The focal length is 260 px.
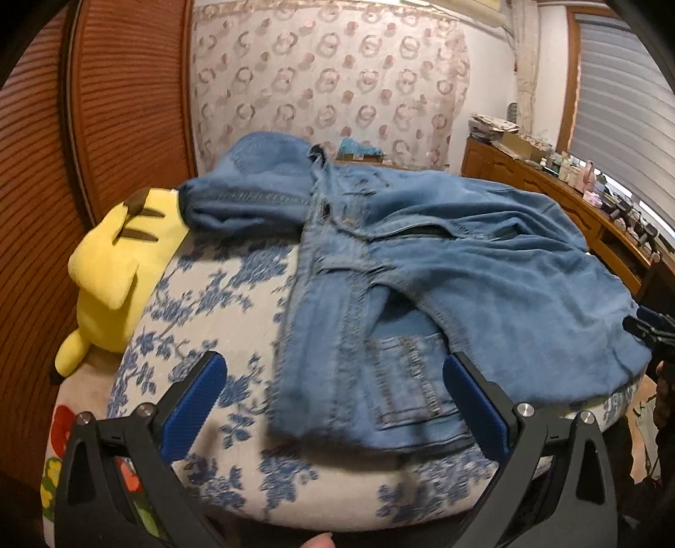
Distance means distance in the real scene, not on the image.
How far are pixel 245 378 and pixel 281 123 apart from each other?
2.034m

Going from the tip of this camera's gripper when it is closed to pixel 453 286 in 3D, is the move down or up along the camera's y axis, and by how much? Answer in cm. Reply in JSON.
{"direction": "up", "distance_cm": 3.0}

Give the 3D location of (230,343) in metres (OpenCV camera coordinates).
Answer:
(-0.072, 0.043, 0.165)

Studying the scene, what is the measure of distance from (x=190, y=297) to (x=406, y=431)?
0.186m

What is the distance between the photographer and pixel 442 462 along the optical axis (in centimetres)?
10.9

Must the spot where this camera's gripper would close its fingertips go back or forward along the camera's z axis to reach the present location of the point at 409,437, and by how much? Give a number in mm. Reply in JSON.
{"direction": "back", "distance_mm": 24}

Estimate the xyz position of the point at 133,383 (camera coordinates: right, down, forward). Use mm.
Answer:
(-135, 69, 125)

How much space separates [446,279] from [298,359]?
13.2 centimetres

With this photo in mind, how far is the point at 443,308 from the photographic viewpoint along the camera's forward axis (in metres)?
0.177

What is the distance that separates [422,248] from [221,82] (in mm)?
2097

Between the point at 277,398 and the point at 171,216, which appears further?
the point at 171,216

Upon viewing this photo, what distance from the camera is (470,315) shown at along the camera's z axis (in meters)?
0.173

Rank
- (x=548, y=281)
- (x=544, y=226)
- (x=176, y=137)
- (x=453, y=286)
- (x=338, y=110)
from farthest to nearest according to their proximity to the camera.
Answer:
1. (x=338, y=110)
2. (x=176, y=137)
3. (x=544, y=226)
4. (x=548, y=281)
5. (x=453, y=286)

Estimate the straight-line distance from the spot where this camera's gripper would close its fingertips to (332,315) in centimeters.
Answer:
2.8

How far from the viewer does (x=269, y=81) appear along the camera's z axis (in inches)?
57.32

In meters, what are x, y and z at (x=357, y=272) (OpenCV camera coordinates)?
(0.016, -0.005, 0.186)

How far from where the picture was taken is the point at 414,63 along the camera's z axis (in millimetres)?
1409

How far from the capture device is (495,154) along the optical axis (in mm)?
1528

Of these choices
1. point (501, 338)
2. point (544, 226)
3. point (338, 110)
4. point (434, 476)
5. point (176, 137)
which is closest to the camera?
point (434, 476)

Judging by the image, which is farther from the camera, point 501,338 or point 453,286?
point 453,286

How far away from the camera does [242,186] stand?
225 millimetres

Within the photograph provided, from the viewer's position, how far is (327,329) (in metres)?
0.145

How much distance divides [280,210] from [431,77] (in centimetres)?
212.3

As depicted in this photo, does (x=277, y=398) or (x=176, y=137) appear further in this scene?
(x=176, y=137)

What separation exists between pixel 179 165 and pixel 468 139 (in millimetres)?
2198

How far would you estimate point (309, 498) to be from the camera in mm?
96

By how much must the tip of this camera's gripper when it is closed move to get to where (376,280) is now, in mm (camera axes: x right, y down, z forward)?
(29, -34, 50)
